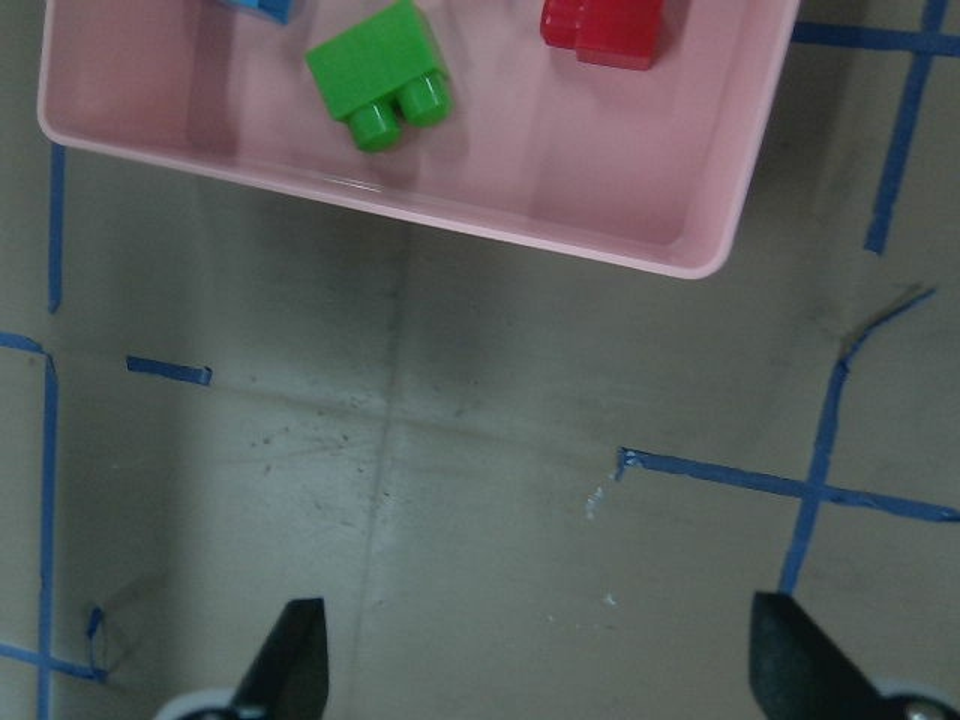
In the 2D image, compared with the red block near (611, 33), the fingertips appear lower.
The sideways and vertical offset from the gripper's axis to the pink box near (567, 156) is 3.4 cm right and 15.0 cm up.
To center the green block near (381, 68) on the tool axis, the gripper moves 6.6 cm left and 19.1 cm up.
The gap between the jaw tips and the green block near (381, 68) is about 29.9 cm.
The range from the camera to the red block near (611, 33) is 34.8 cm.
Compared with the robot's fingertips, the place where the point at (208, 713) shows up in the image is lower.
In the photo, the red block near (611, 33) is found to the right of the gripper.
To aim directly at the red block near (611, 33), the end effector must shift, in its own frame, up.
